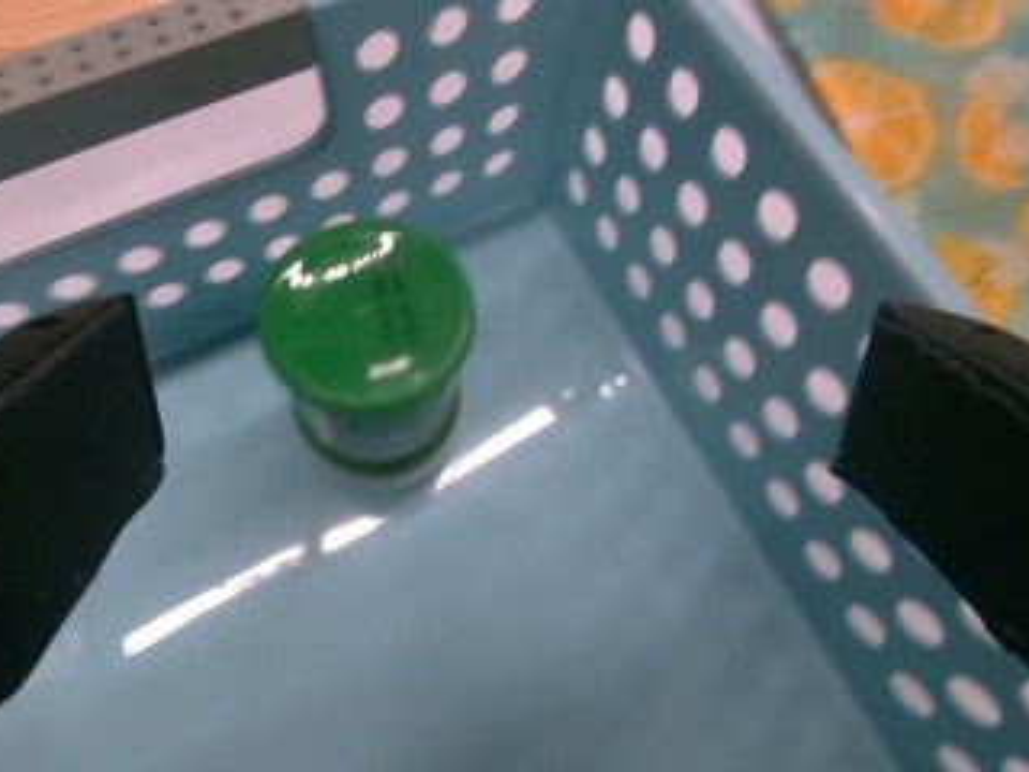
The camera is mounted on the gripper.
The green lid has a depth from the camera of 12.6 cm.
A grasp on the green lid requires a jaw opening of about 3.9 cm.
